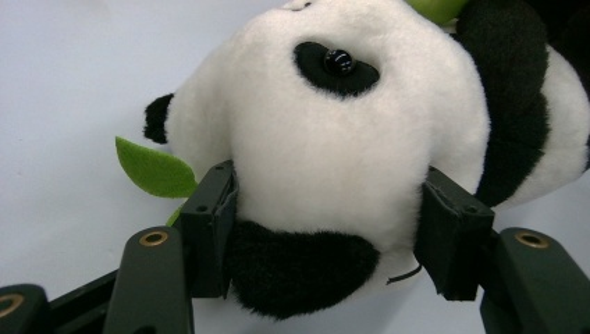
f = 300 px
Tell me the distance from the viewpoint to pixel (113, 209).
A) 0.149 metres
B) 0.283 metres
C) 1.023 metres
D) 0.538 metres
A
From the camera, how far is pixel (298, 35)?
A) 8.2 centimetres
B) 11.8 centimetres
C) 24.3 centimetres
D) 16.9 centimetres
B
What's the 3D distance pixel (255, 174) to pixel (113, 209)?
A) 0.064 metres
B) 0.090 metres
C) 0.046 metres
B
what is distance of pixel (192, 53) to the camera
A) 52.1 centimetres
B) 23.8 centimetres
B
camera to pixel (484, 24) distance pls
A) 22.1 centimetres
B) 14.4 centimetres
B
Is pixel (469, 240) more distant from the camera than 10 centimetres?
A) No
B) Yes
A
